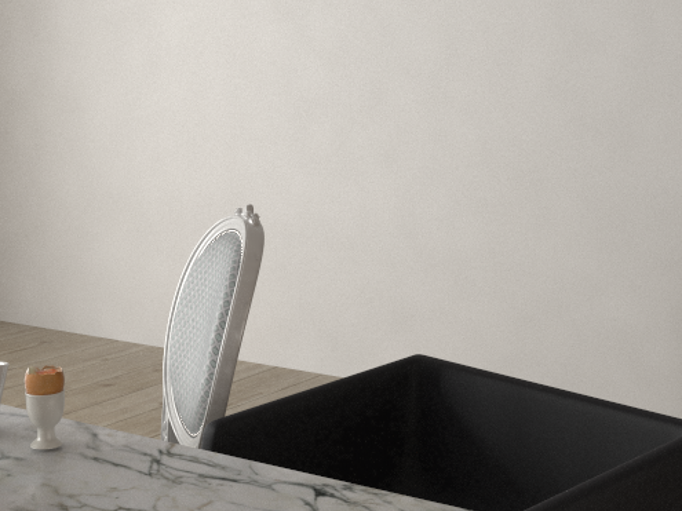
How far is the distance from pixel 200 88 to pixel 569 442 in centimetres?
290

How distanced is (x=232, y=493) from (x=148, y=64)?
10.9 feet

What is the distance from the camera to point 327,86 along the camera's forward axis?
4069 mm

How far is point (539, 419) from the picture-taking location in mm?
1791

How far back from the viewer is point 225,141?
171 inches

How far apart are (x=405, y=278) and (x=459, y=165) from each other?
43 cm

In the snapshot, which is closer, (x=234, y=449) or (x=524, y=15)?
(x=234, y=449)

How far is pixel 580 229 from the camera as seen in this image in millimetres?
3626

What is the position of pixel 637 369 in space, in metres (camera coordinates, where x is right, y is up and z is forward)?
(0.85, -0.33, 3.59)

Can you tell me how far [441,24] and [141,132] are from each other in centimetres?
136

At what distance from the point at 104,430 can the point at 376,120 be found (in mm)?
2470

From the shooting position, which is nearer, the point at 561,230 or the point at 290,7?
the point at 561,230

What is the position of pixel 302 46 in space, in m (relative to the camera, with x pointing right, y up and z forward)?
(-0.13, 0.71, 4.10)

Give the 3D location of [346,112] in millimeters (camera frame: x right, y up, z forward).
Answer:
(18, 476, 4038)

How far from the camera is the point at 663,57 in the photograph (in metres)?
3.41

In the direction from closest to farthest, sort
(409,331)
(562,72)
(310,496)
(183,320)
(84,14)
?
(310,496), (183,320), (562,72), (409,331), (84,14)

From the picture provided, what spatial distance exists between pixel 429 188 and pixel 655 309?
0.80 metres

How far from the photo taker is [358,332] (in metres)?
4.14

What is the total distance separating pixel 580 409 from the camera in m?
1.73

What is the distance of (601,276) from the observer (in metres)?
3.61

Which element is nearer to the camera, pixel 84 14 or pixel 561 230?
pixel 561 230

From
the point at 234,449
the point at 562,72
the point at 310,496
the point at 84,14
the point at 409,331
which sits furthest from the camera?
the point at 84,14

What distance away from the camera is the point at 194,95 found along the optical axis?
14.5 feet
